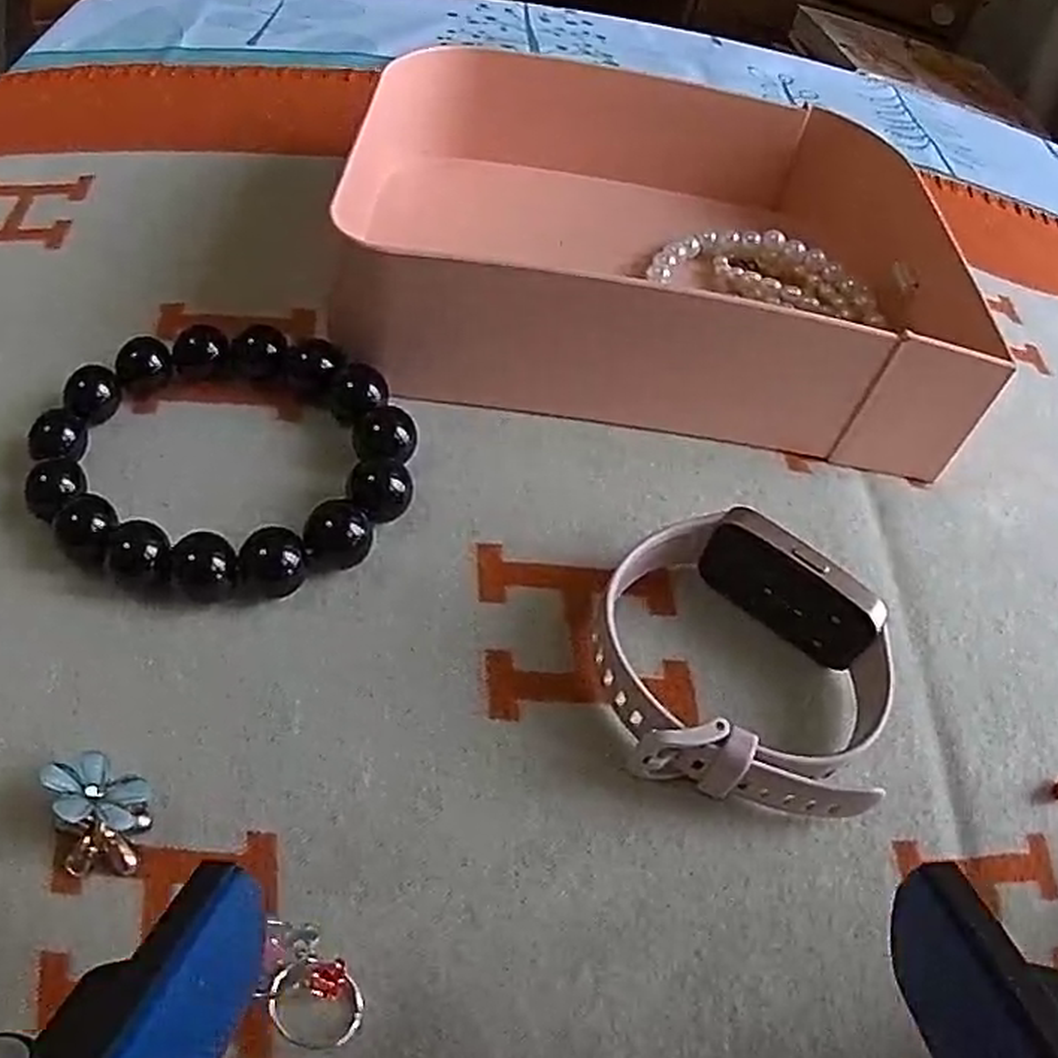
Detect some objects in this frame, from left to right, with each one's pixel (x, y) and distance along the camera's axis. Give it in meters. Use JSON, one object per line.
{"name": "blue flower hair clip", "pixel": [96, 810], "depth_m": 0.147}
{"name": "black bead bracelet", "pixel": [200, 567], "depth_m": 0.180}
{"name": "pink box", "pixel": [501, 214], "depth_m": 0.279}
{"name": "white pearl bracelet", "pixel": [770, 266], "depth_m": 0.282}
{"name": "pink smart watch", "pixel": [810, 602], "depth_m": 0.200}

